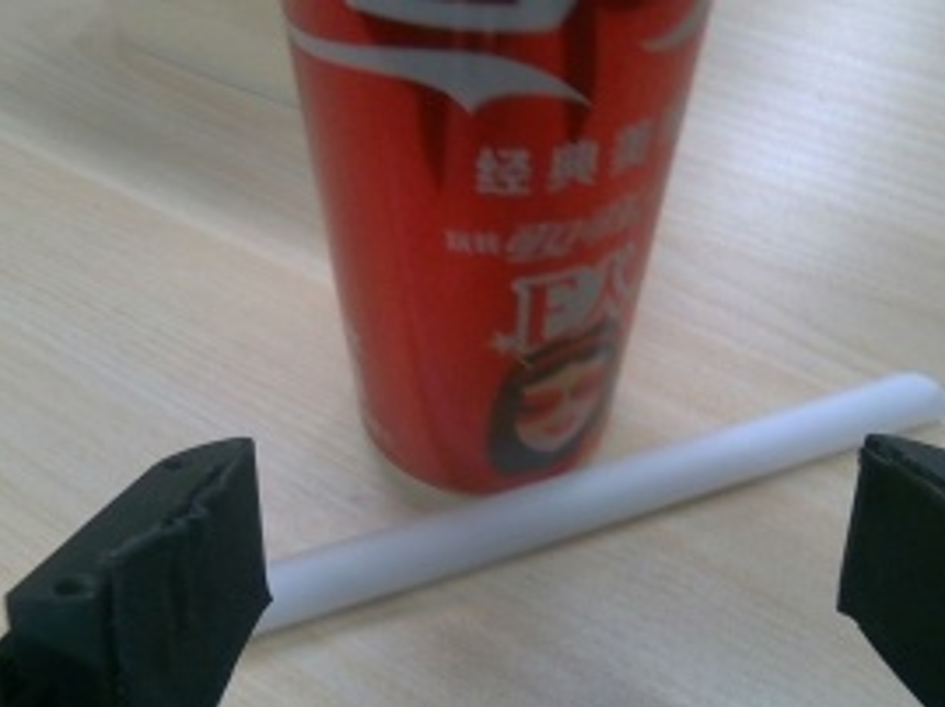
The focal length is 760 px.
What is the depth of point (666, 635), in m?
0.14
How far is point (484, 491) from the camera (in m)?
0.16
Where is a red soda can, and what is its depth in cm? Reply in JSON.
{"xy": [495, 225], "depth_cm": 10.1}
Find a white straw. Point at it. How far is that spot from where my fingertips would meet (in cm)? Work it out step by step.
Where the fingertips would meet: pixel (541, 478), depth ≈ 11.2 cm
White straw: pixel (582, 509), depth ≈ 15.4 cm
Forward = object depth - fingertip depth = 15.4 - 11.2 = 4.2 cm
Right of the fingertips ≈ 1.2 cm
Down from the fingertips ≈ 0.9 cm
Distance = sqrt(forward^2 + right^2 + down^2) = sqrt(4.2^2 + 1.2^2 + 0.9^2) = 4.5 cm
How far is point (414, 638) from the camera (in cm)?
14.3
